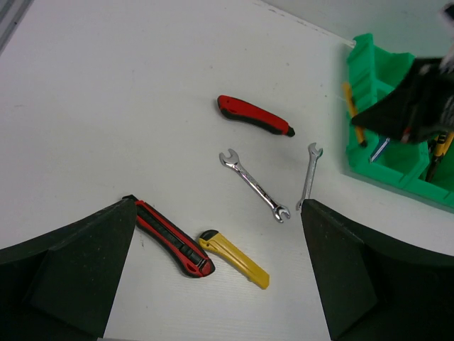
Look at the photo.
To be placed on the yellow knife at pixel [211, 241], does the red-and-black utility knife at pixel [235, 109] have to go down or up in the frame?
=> down
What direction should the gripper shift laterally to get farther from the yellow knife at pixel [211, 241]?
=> right
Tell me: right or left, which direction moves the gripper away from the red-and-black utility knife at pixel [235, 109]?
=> left
